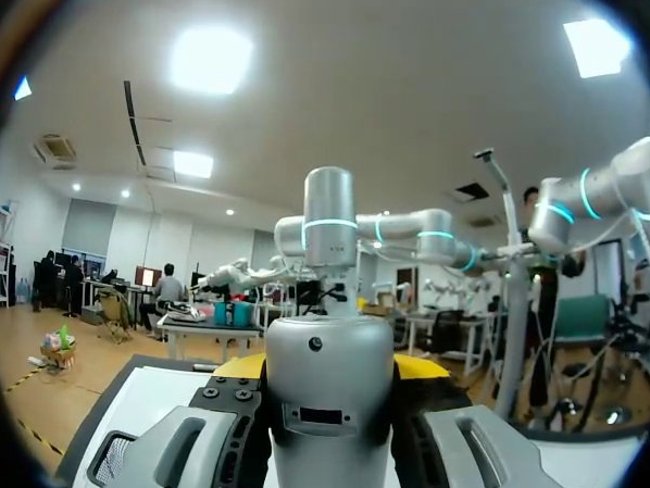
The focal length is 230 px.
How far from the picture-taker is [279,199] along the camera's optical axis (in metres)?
3.94

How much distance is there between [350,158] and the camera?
2.65 m

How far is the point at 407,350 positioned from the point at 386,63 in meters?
4.39

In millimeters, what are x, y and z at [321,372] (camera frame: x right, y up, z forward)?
(-2, -41, 65)

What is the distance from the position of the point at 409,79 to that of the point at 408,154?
3.608ft

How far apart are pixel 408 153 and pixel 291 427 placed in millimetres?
2752

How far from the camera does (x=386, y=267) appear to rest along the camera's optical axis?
17.303 ft

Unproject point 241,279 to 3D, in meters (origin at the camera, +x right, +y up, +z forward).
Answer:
(-0.598, -0.251, 1.566)

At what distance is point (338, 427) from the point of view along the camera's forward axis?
6.0cm

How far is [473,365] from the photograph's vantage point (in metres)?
2.24

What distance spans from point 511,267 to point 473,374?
7.389ft

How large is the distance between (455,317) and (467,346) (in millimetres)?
440

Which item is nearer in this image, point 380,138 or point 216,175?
point 380,138

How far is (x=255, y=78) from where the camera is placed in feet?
4.96

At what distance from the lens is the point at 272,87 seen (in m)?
1.62

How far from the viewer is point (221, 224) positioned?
454.2 centimetres

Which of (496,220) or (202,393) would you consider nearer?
(202,393)

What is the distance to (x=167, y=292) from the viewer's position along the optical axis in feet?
10.01

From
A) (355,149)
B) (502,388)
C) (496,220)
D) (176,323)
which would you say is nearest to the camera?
(502,388)

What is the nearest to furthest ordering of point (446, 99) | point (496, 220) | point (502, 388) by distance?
point (502, 388) → point (446, 99) → point (496, 220)

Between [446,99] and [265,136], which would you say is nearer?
[446,99]

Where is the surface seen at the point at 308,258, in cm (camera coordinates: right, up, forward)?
(-2.9, -2.5, 40.2)

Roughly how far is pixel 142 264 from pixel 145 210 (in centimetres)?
123.3
